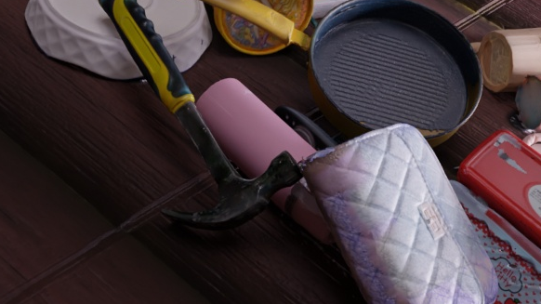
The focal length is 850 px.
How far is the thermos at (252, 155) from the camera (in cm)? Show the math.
Opposite edges: (197, 103), (334, 239)
Real size across the line of sight ≈ 18.9 cm
Size in pixels = √((334 - 197)² + (239 - 103)²) = 193 px
Distance from the camera = focal length × real size / size in pixels = 850 × 18.9 / 193 = 83.2 cm
